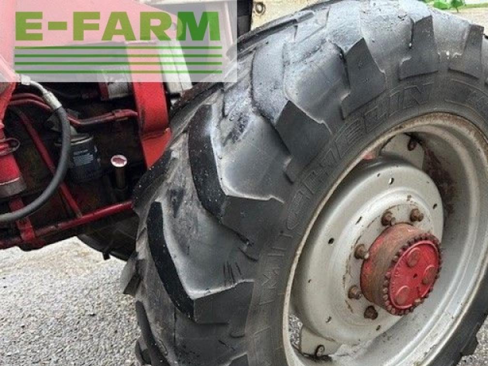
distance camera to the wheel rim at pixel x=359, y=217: 5.9 feet
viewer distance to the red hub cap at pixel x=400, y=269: 5.9 feet
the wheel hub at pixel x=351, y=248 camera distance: 5.9 feet
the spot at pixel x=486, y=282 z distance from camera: 6.7 feet
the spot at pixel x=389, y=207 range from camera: 6.0 feet
